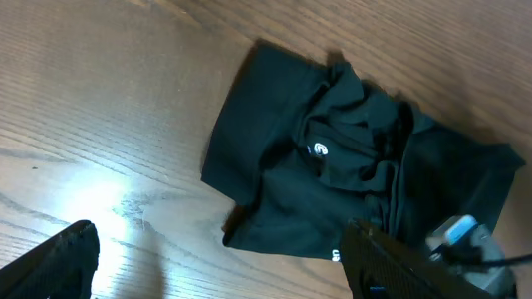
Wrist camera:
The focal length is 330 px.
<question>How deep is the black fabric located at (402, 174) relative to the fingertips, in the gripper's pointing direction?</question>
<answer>Roughly 248 millimeters</answer>
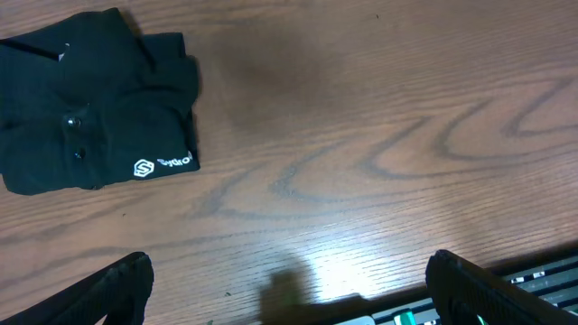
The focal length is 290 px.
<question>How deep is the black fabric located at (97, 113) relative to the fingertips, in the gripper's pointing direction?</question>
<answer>Roughly 241 millimeters</answer>
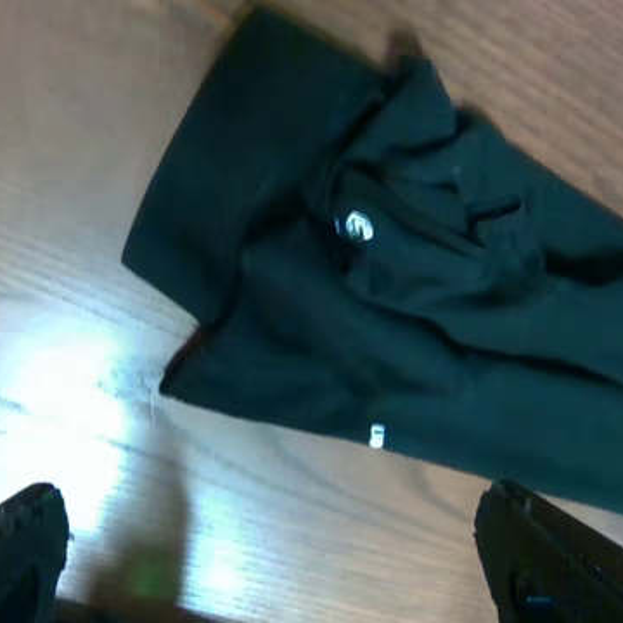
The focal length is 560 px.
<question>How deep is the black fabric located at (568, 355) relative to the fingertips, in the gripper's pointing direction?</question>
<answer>Roughly 270 millimeters</answer>
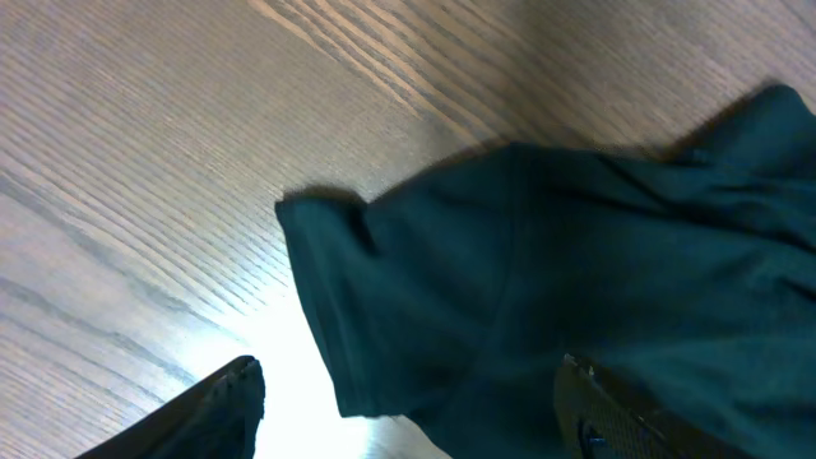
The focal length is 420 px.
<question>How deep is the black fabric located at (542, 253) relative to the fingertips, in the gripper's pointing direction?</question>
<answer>Roughly 172 millimeters</answer>
